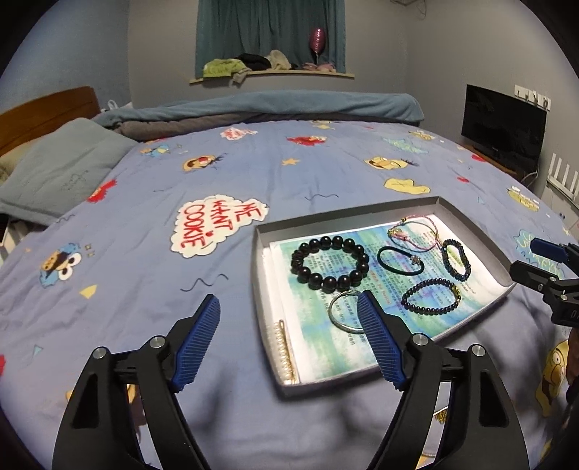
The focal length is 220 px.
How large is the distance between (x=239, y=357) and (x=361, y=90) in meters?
2.519

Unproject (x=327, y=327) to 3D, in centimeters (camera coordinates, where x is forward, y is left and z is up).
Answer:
(18.9, -3.5, -8.0)

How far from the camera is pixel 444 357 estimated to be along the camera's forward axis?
61 mm

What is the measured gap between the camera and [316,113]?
0.962 metres

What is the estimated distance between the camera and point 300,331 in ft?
0.612

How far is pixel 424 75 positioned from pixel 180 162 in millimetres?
2364

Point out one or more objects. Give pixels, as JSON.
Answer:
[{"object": "large black bead bracelet", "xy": [329, 267]}, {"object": "silver bangle", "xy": [344, 311]}]

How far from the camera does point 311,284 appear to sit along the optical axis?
0.751ft

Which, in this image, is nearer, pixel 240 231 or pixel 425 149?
pixel 240 231

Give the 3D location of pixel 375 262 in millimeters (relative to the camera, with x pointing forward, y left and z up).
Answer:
(247, -100, -28)

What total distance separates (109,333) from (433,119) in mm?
2408

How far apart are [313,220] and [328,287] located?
9.4cm

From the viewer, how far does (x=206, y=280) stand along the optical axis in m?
0.236

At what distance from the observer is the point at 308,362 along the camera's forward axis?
163mm

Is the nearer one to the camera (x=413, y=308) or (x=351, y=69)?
(x=413, y=308)

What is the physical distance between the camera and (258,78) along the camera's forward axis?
169.5cm

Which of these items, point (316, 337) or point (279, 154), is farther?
point (279, 154)

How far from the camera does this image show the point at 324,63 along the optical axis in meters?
1.886
